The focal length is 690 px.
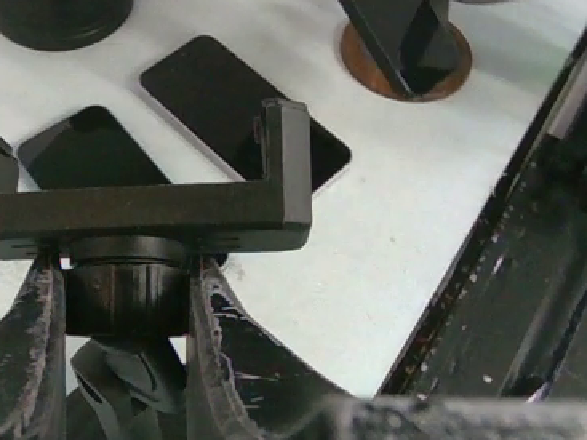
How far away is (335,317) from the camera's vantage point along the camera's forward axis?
0.410 m

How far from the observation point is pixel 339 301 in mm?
415

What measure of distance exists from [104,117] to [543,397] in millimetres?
304

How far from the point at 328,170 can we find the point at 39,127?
195mm

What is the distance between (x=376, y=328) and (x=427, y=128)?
0.155 metres

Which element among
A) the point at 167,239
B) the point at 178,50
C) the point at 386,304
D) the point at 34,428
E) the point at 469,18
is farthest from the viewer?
the point at 469,18

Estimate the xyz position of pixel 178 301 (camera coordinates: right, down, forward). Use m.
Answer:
(-0.022, 0.015, 0.128)

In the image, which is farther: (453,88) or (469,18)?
(469,18)

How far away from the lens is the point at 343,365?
1.299ft

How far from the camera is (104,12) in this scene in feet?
1.611

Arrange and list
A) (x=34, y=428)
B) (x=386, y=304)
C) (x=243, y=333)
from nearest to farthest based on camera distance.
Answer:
(x=34, y=428) < (x=243, y=333) < (x=386, y=304)

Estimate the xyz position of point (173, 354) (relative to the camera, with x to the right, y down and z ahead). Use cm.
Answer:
(-2.4, 2.6, 13.4)

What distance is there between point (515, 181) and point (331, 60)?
14.9 cm

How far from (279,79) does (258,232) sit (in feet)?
1.255

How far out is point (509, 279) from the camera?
439 mm

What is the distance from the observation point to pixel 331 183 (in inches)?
17.94

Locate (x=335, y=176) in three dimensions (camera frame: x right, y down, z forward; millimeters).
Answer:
(24, -28, 457)

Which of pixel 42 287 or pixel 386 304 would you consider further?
pixel 386 304

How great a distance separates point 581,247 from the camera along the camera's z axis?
1.505 feet

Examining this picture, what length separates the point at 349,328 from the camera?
1.337ft

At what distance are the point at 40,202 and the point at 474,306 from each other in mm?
342

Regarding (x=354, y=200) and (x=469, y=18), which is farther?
(x=469, y=18)

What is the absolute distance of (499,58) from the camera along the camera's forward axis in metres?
0.539
